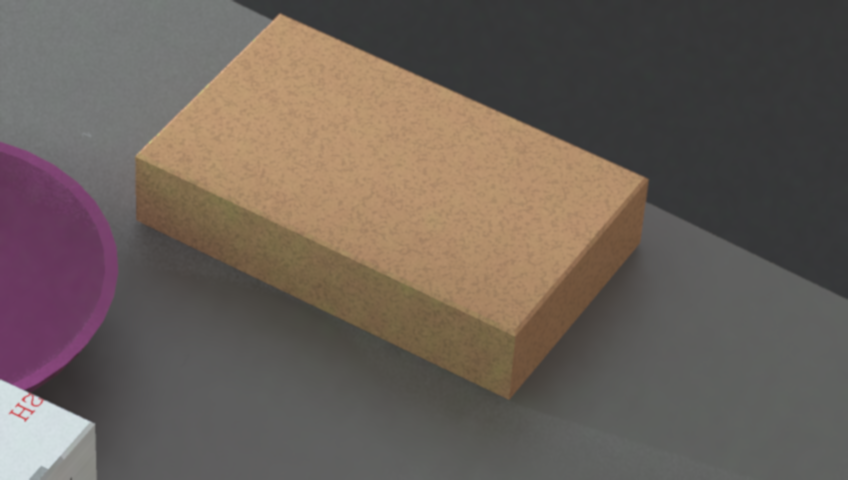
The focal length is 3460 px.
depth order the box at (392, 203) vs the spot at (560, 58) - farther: spot at (560, 58)
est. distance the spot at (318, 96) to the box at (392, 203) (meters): 0.041
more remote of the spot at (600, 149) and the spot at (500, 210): spot at (600, 149)
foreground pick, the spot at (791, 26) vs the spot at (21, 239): spot at (21, 239)
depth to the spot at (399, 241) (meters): 0.806
